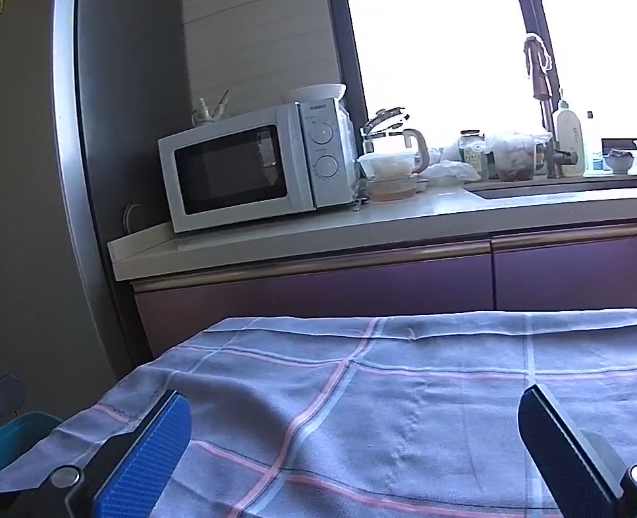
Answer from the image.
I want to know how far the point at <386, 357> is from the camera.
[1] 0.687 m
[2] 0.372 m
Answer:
[2] 0.372 m
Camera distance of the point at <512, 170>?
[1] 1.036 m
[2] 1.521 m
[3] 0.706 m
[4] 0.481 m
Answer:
[1] 1.036 m
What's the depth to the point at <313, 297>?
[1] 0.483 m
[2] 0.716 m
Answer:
[2] 0.716 m
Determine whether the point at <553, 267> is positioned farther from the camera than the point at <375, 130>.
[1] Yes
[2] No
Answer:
[2] No
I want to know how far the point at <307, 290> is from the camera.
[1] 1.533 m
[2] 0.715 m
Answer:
[2] 0.715 m
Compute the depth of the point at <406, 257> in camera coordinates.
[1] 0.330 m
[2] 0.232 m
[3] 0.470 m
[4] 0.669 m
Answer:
[4] 0.669 m
